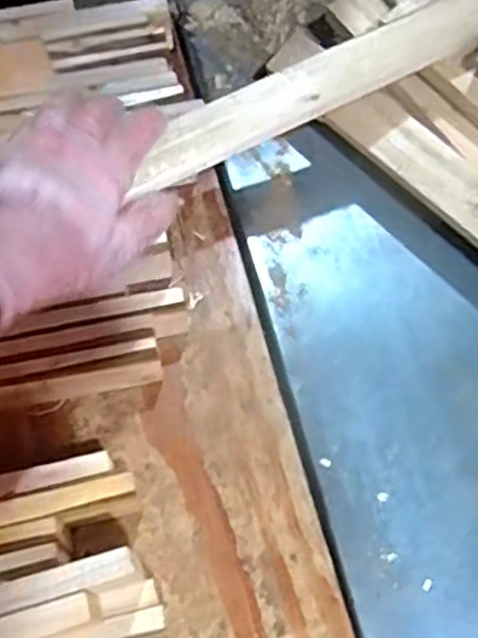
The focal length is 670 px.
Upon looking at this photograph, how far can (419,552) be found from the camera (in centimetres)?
44.1

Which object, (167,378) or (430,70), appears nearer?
(167,378)

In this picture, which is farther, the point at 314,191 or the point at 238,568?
the point at 314,191

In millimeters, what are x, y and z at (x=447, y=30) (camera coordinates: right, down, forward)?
(151, -207, 517)

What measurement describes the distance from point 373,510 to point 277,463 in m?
0.073

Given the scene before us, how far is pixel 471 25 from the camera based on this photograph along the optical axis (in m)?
0.522

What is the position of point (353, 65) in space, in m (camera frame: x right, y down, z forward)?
(0.081, -0.180, 0.506)

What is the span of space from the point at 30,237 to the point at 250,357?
0.188 m

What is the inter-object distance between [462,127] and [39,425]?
0.386 meters

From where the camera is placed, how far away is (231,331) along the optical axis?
49.1cm

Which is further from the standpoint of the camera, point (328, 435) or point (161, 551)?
point (328, 435)

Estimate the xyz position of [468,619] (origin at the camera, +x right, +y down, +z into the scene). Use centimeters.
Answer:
(14.8, 19.3, 42.3)

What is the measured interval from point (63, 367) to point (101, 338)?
0.032 metres

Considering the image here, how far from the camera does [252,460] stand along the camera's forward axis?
447 millimetres

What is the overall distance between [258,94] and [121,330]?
0.197 metres

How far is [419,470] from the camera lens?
1.534ft

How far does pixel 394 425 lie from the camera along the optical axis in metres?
0.478

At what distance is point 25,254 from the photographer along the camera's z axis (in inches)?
13.61

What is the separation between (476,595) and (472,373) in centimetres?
15.6

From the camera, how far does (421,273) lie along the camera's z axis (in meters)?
0.536

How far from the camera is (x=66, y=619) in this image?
0.328 meters

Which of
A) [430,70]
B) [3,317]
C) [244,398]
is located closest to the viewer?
[3,317]

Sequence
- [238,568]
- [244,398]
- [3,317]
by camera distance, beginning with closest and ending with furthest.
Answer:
[3,317] → [238,568] → [244,398]
